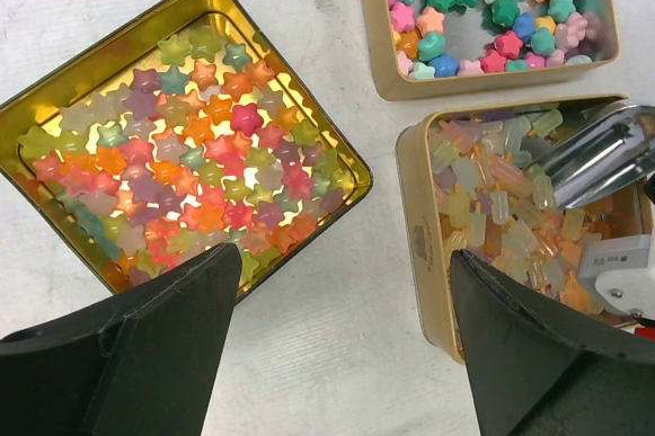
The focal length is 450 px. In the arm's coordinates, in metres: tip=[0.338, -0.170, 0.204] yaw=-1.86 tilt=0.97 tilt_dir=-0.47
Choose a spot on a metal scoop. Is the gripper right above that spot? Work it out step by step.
Metal scoop: at (603, 152)
Where the gripper would land: (298, 248)
Error right in the image ≈ 0.213 m
Error up in the image ≈ 0.069 m
Image right, in the arm's axes = (cos(yaw), sin(yaw)) = (cos(-1.86), sin(-1.86)) = (-0.285, -0.958)
Image up, in the arm's axes = (-sin(yaw), cos(yaw)) = (0.958, -0.285)
Move = error right · image right + error up · image up = 0.213 · (-0.285, -0.958) + 0.069 · (0.958, -0.285) = (0.005, -0.224) m
New position = tip + move = (0.338, -0.170) + (0.005, -0.224) = (0.343, -0.394) m
Length of the move = √(0.005² + (-0.224)²) = 0.224 m
Lined up (within 0.02 m)? 0.224 ≥ 0.02, so no
